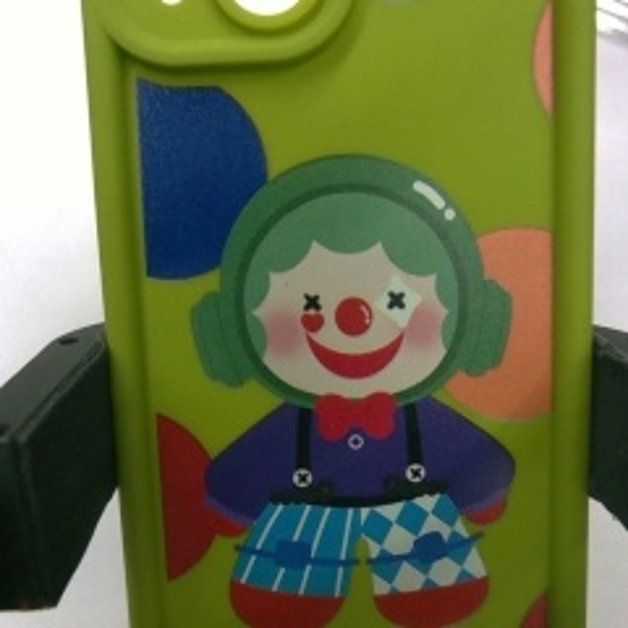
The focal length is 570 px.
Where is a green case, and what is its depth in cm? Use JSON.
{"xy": [341, 155], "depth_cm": 7.2}
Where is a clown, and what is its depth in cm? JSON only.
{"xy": [357, 310], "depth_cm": 7.5}
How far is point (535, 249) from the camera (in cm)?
7.4
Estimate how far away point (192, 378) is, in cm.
7.6
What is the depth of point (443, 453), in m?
0.078
